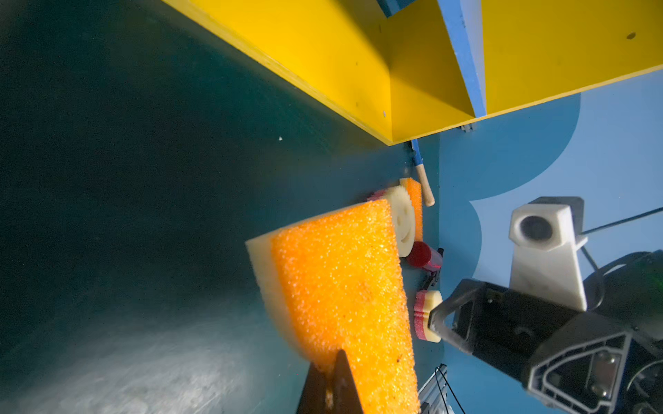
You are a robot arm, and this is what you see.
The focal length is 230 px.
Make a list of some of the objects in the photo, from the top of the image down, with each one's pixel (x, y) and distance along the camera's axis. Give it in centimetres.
- yellow wooden shelf: [398, 78]; 37.5 cm
- brush with wooden handle: [429, 199]; 50.6 cm
- red cup: [421, 255]; 43.5 cm

